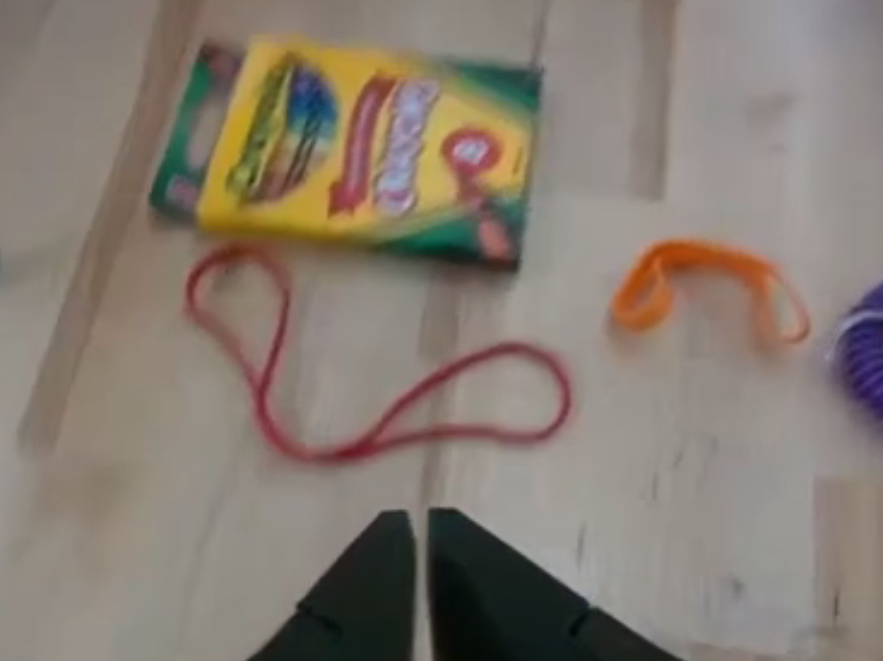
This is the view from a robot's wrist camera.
Query: The yellow-and-green crayon box @ <374, 140> length? A rough figure will do.
Result: 11cm.
